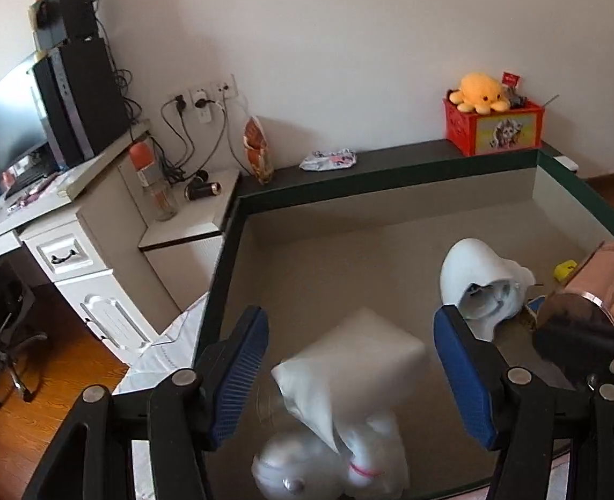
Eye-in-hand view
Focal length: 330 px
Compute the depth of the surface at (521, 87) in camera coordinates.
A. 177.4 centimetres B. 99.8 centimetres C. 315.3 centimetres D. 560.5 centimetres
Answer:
B
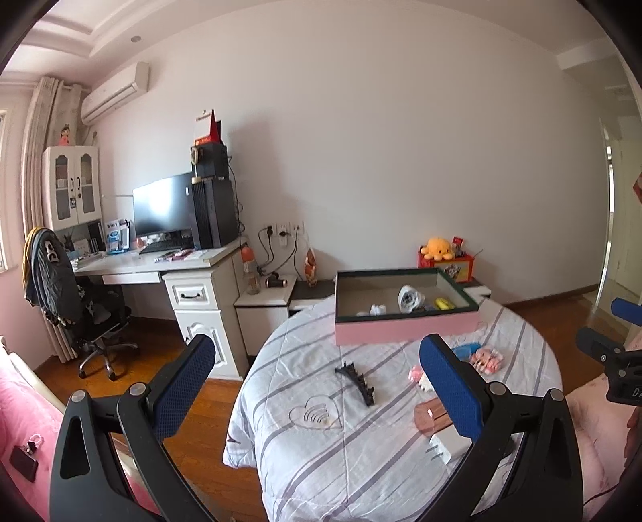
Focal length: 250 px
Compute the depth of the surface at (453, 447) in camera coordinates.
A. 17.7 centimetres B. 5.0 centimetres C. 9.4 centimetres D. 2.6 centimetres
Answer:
A
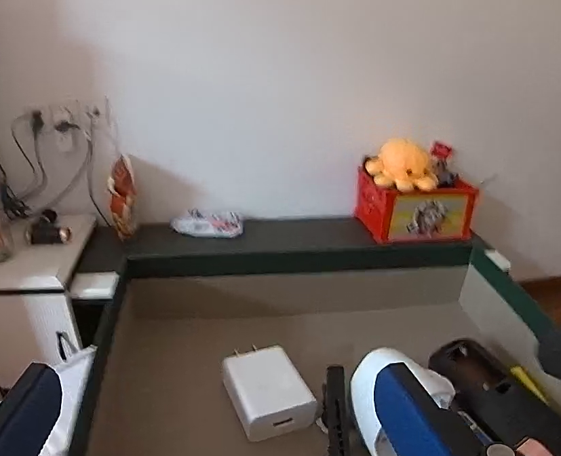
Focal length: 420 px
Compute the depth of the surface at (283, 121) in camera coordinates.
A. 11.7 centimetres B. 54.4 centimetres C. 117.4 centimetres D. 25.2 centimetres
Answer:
C
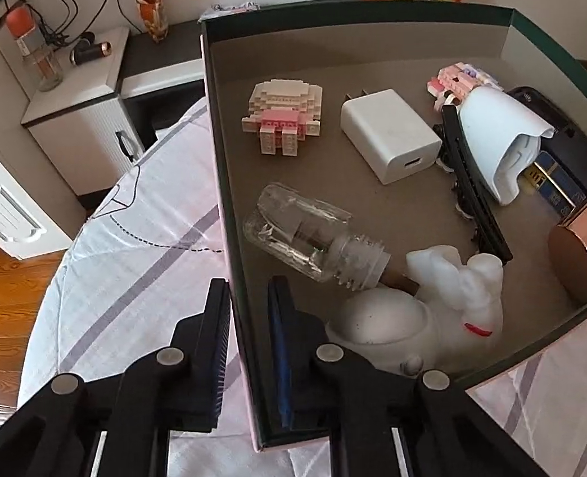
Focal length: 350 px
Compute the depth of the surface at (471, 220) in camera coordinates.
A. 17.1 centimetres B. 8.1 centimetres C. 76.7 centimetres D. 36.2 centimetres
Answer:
A
